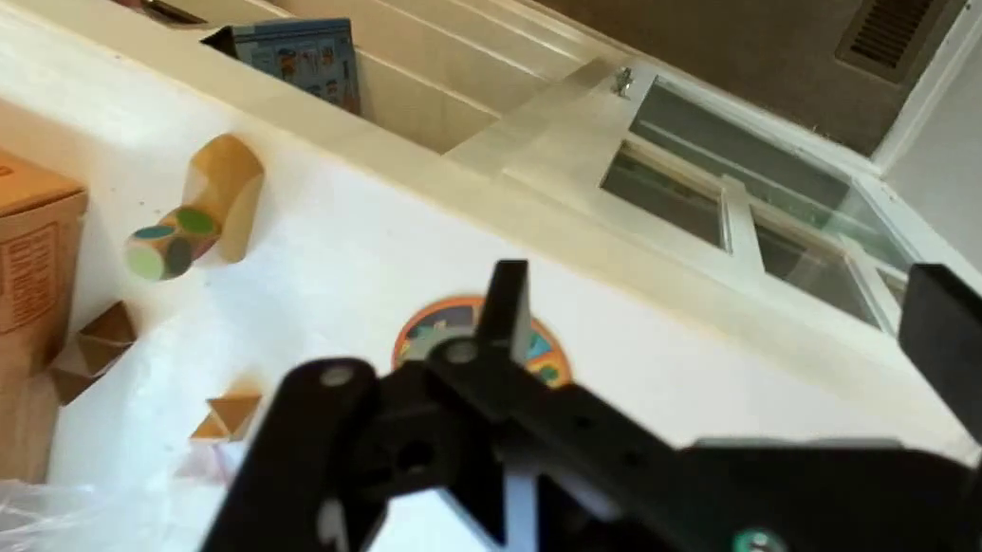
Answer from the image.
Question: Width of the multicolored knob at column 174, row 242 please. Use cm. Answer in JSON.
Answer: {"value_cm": 2.4}

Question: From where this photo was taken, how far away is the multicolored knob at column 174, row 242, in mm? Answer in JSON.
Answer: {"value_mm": 298}

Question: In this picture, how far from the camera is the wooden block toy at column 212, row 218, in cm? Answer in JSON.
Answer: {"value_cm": 32.6}

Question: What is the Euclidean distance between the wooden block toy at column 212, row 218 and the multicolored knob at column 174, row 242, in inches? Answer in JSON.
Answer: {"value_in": 1.2}

